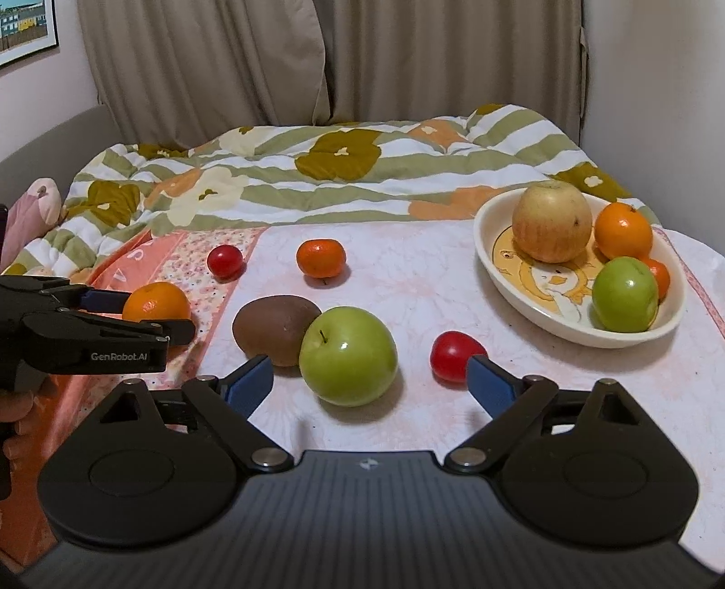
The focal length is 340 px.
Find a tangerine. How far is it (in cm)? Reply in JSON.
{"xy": [157, 301], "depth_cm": 21.6}
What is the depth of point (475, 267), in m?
0.269
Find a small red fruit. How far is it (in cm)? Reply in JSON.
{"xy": [451, 350], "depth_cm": 18.6}
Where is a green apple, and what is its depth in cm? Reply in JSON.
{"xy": [348, 354], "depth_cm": 16.4}
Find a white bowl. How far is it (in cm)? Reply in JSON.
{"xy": [562, 321], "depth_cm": 17.5}
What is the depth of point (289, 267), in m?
0.294
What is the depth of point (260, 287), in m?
0.279
